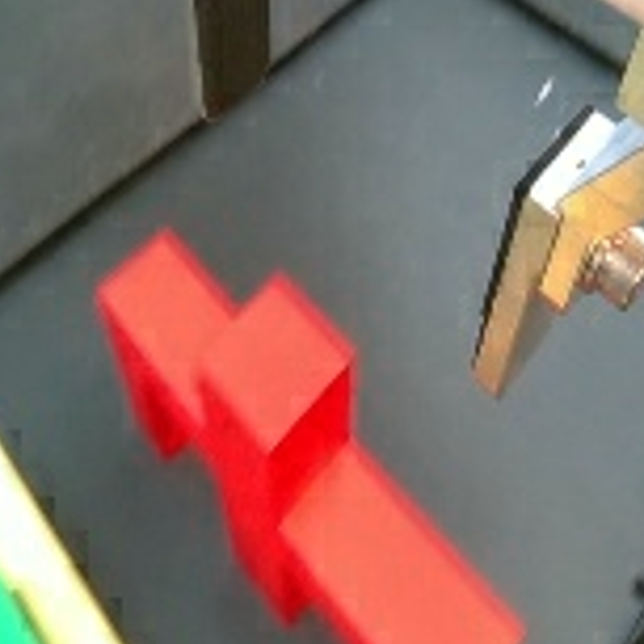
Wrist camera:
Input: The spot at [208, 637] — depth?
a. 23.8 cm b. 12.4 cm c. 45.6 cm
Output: a
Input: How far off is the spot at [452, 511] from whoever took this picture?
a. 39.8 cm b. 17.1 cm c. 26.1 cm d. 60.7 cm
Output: c
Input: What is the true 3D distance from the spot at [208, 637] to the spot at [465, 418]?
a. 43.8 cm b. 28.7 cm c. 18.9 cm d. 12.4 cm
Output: d
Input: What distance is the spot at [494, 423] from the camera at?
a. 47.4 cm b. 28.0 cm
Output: b
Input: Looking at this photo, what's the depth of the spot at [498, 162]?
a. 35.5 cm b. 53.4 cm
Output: a
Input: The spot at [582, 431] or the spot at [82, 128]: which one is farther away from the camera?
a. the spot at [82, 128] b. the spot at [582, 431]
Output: a
